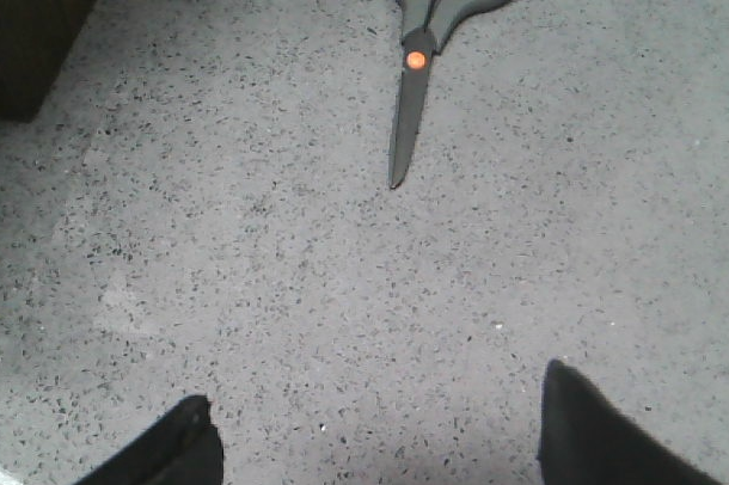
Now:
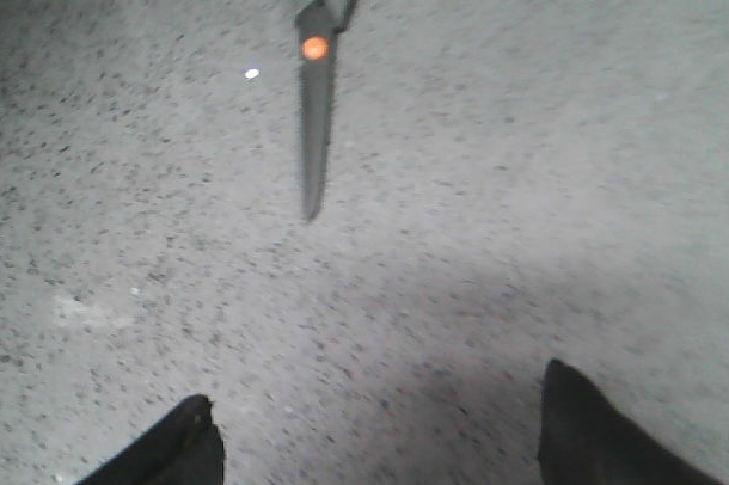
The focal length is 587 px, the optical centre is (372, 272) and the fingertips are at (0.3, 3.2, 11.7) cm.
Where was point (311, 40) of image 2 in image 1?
[414, 53]
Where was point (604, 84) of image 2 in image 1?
[650, 125]
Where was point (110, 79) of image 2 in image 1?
[243, 59]
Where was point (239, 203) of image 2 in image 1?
[337, 166]
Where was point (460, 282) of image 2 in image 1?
[517, 255]
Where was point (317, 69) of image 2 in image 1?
[415, 77]
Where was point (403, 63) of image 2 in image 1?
[484, 85]
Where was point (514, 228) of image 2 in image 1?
[568, 220]
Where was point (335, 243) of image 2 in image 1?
[414, 207]
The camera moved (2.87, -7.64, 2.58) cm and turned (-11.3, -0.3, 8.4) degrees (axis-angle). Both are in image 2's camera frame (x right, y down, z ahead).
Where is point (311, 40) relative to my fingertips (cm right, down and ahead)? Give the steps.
Same point in image 1: (414, 53)
Lens distortion: small
With the camera's turn undone = (414, 53) rotated by (11.3, 0.3, -8.4) degrees = (377, -96)
Shift in y = -96 - 40 = -136 px
Pixels from centre = -96 - 272 = -368 px
Depth = (focal length * move down - pixels from centre * move ahead) / shift = (587 * (-7.64) - (-368) * 2.58) / (-136) = (-4484.68 - (-949.44)) / (-136) = -3535.24 / (-136) = 26.0 cm
Right of the camera = (x - centre x) * depth / focal length = (311 - 372) * 26.0 / 587 = -2.7 cm
Down from the camera = (y - centre y) * depth / focal length = (40 - 272) * 26.0 / 587 = -10.3 cm
From the fingertips = (right, down, depth) - fingertips = (-2.7, -10.3, 26.0) - (0.3, 3.2, 11.7) = (-3.0, -13.5, 14.3) cm
Between the fingers? no
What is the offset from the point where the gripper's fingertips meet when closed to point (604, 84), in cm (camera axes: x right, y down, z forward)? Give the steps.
Same point in image 1: (650, 125)
Lens distortion: small
With the camera's turn undone = (650, 125) rotated by (11.3, 0.3, -8.4) degrees = (641, -51)
Shift in y = -51 - 84 = -135 px
Pixels from centre = -51 - 272 = -323 px
Depth = (focal length * move down - pixels from centre * move ahead) / shift = (587 * (-7.64) - (-323) * 2.58) / (-135) = (-4484.68 - (-833.34)) / (-135) = -3651.34 / (-135) = 27.0 cm
Right of the camera ~ 10.5 cm
Down from the camera ~ -8.6 cm
From the fingertips = (right, down, depth) - fingertips = (10.5, -8.6, 27.0) - (0.3, 3.2, 11.7) = (10.2, -11.8, 15.3) cm
Between the fingers? no
